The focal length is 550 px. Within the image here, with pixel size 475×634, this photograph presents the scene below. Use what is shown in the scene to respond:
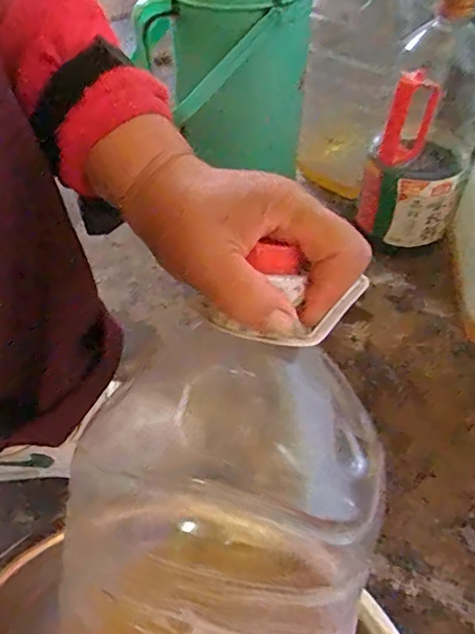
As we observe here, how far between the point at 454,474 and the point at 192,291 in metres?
0.38

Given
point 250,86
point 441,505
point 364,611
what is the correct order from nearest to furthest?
point 364,611 < point 441,505 < point 250,86

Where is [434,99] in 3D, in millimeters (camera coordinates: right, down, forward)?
(193, -216, 557)

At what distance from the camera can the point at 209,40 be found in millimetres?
591

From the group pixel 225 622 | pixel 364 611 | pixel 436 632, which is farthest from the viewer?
pixel 436 632

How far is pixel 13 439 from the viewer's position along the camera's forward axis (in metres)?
0.39

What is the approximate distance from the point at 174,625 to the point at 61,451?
0.24 meters

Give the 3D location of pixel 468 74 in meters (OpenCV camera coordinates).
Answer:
(0.239, -0.254, 0.590)

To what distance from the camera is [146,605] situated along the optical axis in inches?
10.27

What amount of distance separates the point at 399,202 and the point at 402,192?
0.02m

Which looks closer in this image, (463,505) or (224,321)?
(224,321)

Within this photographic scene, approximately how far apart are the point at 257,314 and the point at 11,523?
37.0 centimetres

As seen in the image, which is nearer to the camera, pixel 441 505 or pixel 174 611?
pixel 174 611

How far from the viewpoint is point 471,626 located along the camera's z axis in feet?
1.50

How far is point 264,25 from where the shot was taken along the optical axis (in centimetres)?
52.7

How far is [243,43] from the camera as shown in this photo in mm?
561

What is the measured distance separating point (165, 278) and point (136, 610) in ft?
1.48

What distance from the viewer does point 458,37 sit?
0.57m

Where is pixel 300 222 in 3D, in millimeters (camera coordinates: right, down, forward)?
(30, -45, 266)

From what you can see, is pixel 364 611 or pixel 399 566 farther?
pixel 399 566

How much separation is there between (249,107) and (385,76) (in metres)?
0.15

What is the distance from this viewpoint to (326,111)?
0.69 metres

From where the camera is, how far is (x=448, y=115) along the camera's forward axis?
0.64 meters
